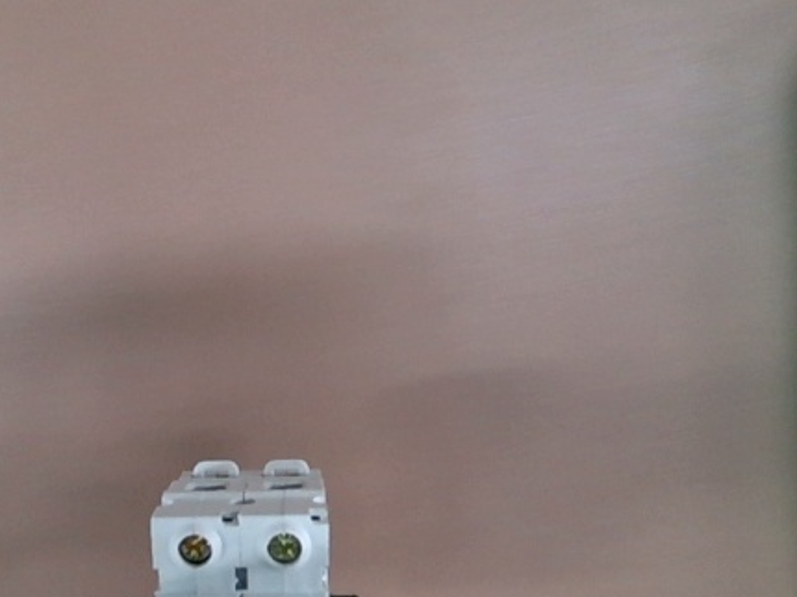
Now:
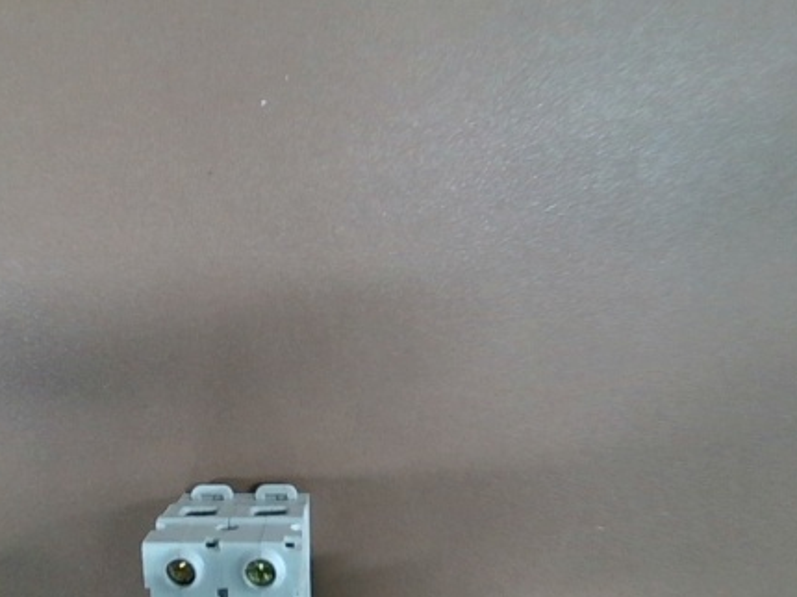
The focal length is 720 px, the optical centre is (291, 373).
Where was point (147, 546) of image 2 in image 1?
moved
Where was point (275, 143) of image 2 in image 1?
[58, 234]
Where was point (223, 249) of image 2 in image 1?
[24, 309]
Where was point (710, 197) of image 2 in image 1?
[372, 282]
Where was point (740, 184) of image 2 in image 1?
[393, 274]
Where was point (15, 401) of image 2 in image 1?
out of view
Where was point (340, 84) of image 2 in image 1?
[103, 193]
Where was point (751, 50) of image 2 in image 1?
[397, 178]
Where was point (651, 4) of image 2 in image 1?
[324, 142]
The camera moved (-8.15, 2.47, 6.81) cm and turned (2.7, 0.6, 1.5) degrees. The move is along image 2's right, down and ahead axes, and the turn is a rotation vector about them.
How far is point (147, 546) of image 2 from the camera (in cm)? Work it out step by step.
In image 1: it moved, so can't triangulate
Depth by eye ≈ 16.1 cm
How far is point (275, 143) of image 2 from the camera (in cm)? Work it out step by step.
In image 1: (58, 234)
Lens distortion: small
With the camera's turn undone = (58, 234) rotated by (-2.7, -0.6, -1.5) degrees = (48, 275)
Disparity in x = 48 - 275 = -227 px
Pixels from centre = 48 - 291 = -243 px
Depth = (focal length * move right - pixels from centre * move ahead) / disparity = (720 * (-8.15) - (-243) * 6.81) / (-227) = (-5868 - (-1654.83)) / (-227) = -4213.17 / (-227) = 18.6 cm
